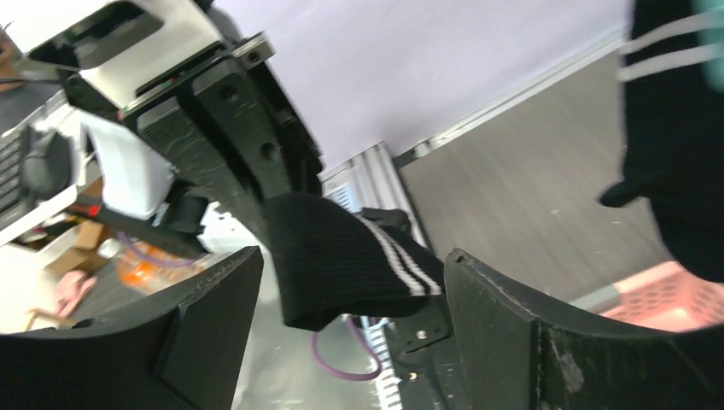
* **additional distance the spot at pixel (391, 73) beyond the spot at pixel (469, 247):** 11.8 cm
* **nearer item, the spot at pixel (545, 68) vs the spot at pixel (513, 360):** the spot at pixel (513, 360)
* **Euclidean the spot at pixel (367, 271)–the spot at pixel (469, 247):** 37.7 cm
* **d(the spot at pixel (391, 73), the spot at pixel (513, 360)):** 62.4 cm
